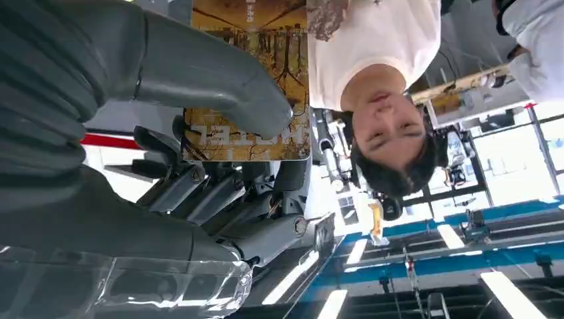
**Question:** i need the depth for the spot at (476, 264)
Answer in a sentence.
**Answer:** The spot at (476, 264) sits 3.320 meters from the camera.

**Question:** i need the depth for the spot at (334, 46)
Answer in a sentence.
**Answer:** The spot at (334, 46) sits 0.727 meters from the camera.

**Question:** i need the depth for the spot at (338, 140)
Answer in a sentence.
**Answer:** The spot at (338, 140) sits 2.100 meters from the camera.

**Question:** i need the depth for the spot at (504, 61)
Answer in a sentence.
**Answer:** The spot at (504, 61) sits 2.053 meters from the camera.

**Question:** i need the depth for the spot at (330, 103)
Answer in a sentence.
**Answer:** The spot at (330, 103) sits 0.784 meters from the camera.

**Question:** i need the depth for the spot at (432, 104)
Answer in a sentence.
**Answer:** The spot at (432, 104) sits 2.560 meters from the camera.

